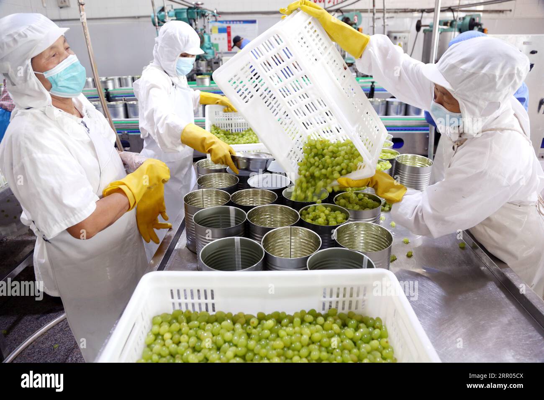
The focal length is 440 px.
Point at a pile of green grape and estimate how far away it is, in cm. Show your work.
Position in the image: (268, 337)
Edge pixels: (146, 337), (387, 339)
Size in pixels = sqrt((387 - 146)^2 + (339 - 337)^2) = 241 px
Actual size ≈ 42.2 cm
Distance = focal length * actual size / size in pixels = 440 * 42.2 / 241 = 77.0 cm
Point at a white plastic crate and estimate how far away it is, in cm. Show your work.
Position in the image: (270, 301)
Edge pixels: (129, 303), (409, 303)
Size in pixels = 409 - 129 = 280 px
Actual size ≈ 50.4 cm
Distance = focal length * actual size / size in pixels = 440 * 50.4 / 280 = 79.2 cm
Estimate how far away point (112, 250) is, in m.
1.15
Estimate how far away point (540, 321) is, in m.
0.86
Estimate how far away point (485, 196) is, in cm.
98.2
